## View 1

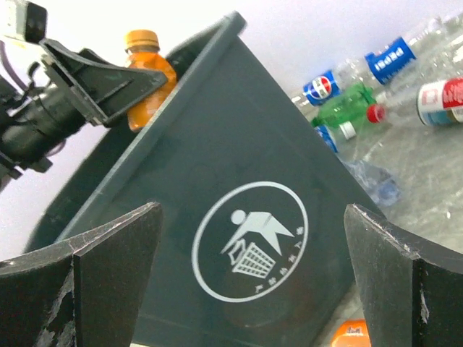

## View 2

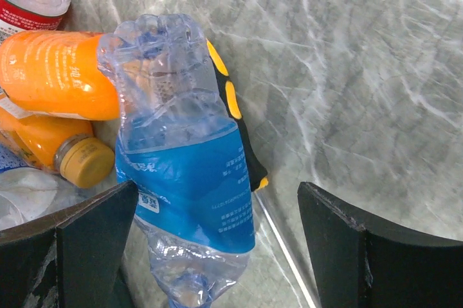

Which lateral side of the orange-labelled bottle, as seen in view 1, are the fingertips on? Left
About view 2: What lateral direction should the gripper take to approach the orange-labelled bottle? Left
